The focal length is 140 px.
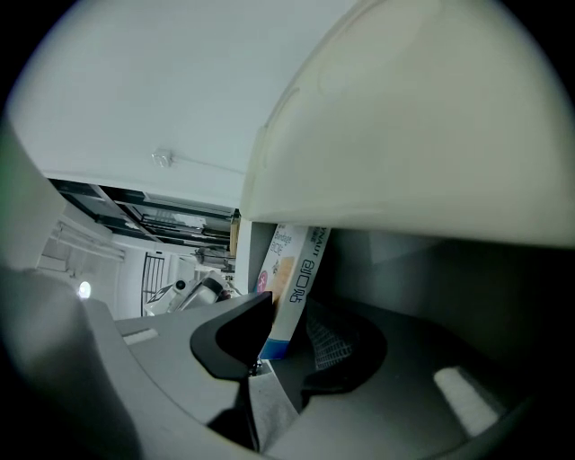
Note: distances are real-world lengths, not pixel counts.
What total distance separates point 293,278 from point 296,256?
17 mm

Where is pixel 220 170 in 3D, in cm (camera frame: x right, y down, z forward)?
(-35.8, -29.8, 63.7)

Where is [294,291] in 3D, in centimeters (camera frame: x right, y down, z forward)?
(0.4, 5.0, 9.9)

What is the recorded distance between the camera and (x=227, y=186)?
0.76 m

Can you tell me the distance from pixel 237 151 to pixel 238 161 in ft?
0.20

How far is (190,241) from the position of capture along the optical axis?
109.86 inches

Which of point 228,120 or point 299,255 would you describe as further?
point 228,120

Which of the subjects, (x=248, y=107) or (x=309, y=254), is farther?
(x=248, y=107)

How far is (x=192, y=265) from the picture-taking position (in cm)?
394.3

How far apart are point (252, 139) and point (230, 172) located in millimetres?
247

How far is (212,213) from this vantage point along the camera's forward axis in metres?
1.70

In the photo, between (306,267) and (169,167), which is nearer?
(306,267)

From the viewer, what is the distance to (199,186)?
737mm

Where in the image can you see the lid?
(404,135)

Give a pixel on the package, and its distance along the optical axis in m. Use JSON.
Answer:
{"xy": [292, 278], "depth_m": 0.100}

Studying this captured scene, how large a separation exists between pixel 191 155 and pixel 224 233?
205.1 centimetres

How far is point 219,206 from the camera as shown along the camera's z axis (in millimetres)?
1644

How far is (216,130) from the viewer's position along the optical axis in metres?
0.43

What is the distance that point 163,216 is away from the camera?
1725 millimetres
